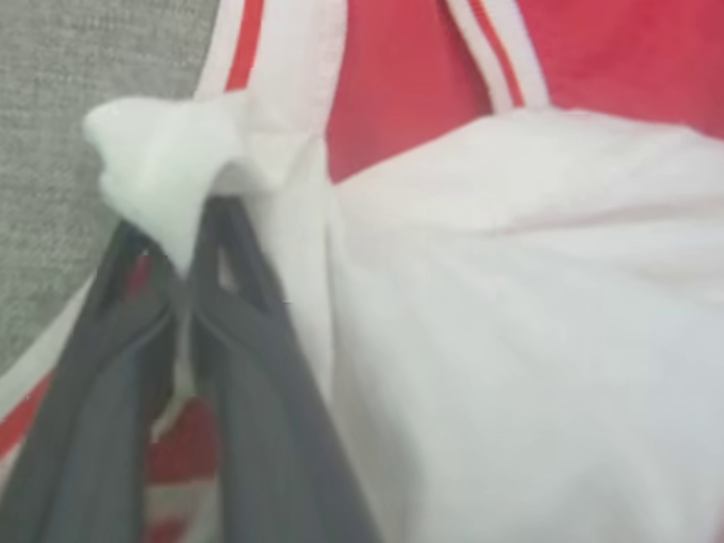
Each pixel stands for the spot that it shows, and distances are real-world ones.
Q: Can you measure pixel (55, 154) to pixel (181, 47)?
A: The distance from pixel (55, 154) to pixel (181, 47) is 1.2 inches.
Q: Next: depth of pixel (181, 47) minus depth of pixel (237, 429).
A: Pixel (181, 47) is more remote from the camera than pixel (237, 429) by 1.9 inches.
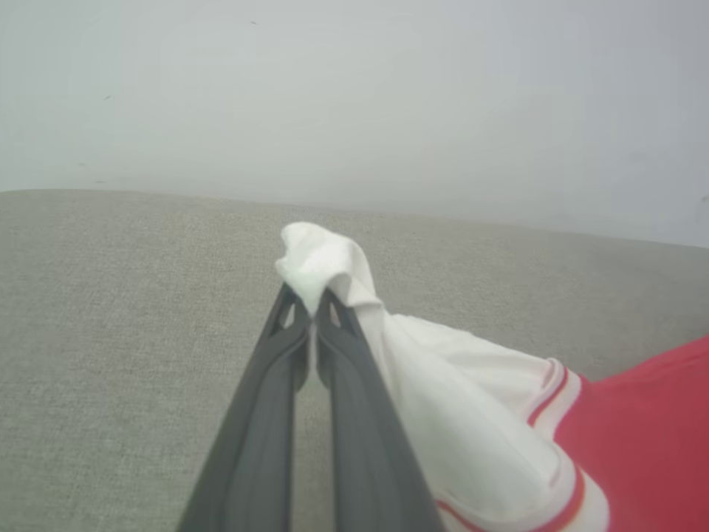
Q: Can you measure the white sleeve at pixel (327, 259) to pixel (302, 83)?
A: The distance from the white sleeve at pixel (327, 259) to pixel (302, 83) is 19.4 inches.
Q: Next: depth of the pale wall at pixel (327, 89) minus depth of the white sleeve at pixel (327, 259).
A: The pale wall at pixel (327, 89) is more remote from the camera than the white sleeve at pixel (327, 259) by 16.6 inches.
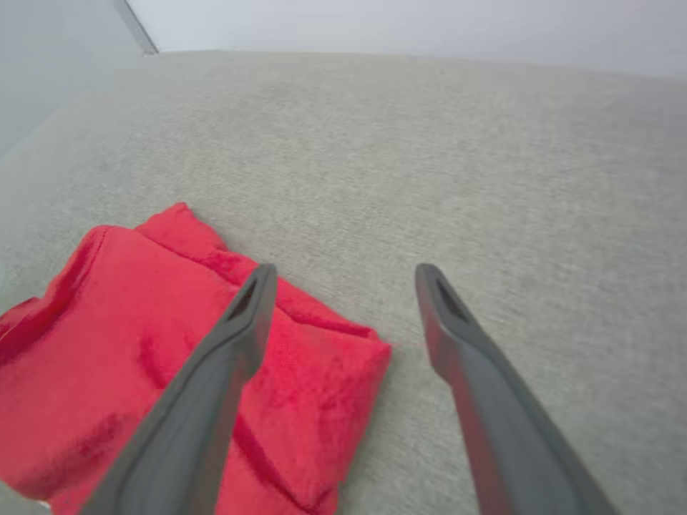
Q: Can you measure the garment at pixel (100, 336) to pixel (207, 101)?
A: The distance from the garment at pixel (100, 336) to pixel (207, 101) is 11.1 inches.
